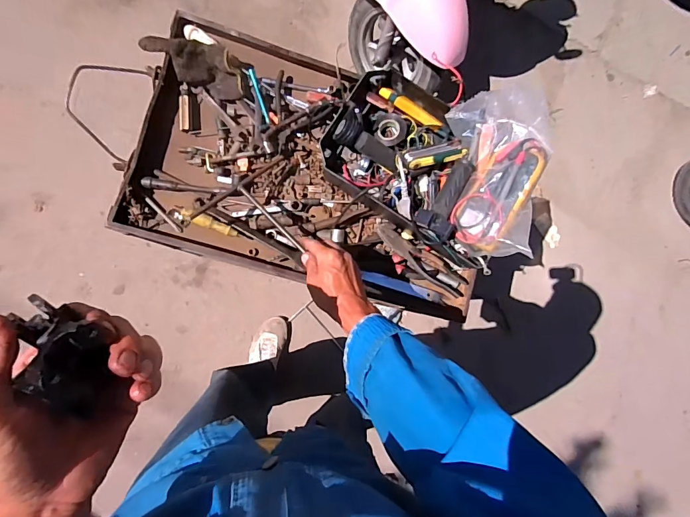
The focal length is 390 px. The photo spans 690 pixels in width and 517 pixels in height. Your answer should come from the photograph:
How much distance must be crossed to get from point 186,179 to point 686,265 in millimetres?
1729

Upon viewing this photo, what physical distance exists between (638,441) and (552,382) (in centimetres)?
35.3

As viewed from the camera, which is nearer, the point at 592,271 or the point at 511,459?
the point at 511,459

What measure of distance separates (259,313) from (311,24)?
105.1 cm

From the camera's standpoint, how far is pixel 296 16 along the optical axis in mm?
1427

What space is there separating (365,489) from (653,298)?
62.47 inches

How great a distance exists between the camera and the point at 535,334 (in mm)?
1453

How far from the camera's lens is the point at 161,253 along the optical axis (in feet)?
4.337

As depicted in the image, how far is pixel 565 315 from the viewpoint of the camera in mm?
1435

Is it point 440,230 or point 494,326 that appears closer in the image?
point 440,230

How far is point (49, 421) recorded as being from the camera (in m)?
0.257

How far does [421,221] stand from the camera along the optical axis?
2.077ft

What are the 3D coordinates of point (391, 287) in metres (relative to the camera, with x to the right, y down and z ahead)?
(0.088, 0.056, 0.744)

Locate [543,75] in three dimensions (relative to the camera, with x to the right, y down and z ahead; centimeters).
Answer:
(73.9, -68.2, 146.9)

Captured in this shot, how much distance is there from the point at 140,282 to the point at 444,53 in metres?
1.183

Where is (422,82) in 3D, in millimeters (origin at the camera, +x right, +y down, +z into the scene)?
(242, -546, 1220)

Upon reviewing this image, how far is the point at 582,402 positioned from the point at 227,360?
50.14 inches

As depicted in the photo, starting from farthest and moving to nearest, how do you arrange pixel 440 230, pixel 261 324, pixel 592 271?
pixel 592 271 > pixel 261 324 > pixel 440 230

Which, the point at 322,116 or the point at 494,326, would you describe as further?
the point at 494,326

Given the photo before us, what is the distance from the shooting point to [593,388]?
1423mm

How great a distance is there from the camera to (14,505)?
0.242 metres

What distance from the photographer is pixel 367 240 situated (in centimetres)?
73.6

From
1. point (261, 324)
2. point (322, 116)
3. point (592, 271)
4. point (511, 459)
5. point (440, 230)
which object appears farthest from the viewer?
point (592, 271)
